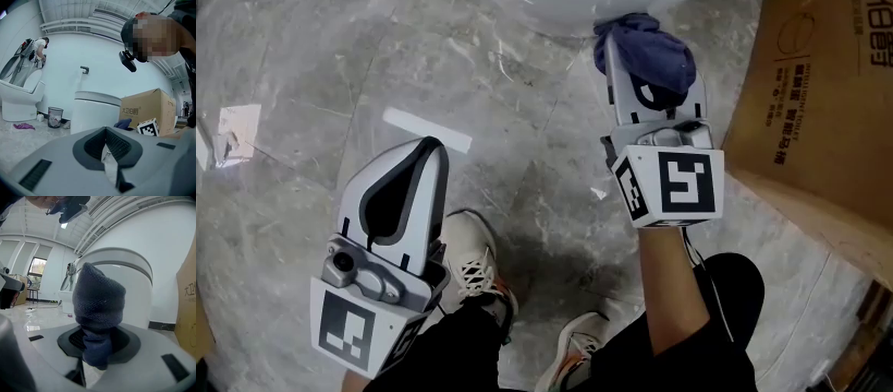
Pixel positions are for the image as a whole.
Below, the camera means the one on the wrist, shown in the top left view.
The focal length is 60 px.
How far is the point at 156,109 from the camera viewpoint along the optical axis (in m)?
0.348

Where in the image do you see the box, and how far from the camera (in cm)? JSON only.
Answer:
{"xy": [145, 109], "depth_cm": 45.8}

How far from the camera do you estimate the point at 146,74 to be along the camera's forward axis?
1.403m

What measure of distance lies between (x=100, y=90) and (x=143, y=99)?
29.38 inches

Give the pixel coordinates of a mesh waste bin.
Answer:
[54, 117]

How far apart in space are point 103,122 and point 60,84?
111.2 centimetres

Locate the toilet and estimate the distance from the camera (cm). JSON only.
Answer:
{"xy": [97, 111], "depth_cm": 25.9}

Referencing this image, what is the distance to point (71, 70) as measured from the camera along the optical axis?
41.99 inches

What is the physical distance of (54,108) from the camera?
0.805 m

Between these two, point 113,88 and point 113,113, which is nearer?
point 113,113

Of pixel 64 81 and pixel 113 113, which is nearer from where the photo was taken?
pixel 113 113

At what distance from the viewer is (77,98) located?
309 mm

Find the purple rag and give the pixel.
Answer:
(24, 126)

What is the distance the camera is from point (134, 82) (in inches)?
49.63

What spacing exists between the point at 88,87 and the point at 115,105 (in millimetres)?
865

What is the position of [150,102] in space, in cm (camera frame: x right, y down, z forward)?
(49.4, 4.4, 41.8)

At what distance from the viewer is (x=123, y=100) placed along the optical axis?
2.988 ft

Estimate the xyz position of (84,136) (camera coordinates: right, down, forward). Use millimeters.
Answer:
(-21, 58, 76)

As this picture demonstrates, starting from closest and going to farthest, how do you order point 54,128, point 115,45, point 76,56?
point 54,128 → point 76,56 → point 115,45

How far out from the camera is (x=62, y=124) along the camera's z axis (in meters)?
0.838

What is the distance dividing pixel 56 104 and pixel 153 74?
9.933ft
